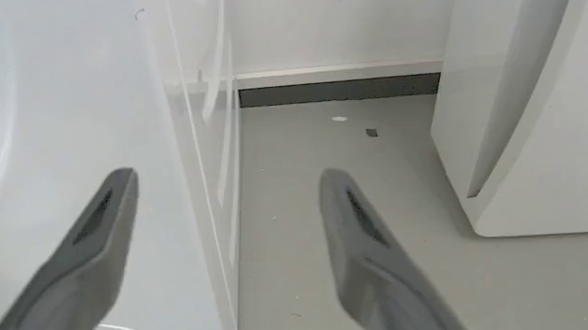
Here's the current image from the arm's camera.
The camera sees the surface at 551,116 at a depth of 0.475 metres.
The camera sees the washing machine at 17,105 at a depth of 0.229 metres.
The camera sees the surface at 360,134 at a depth of 0.812 metres.
The camera sees the surface at 568,247 at a depth of 0.623 metres.
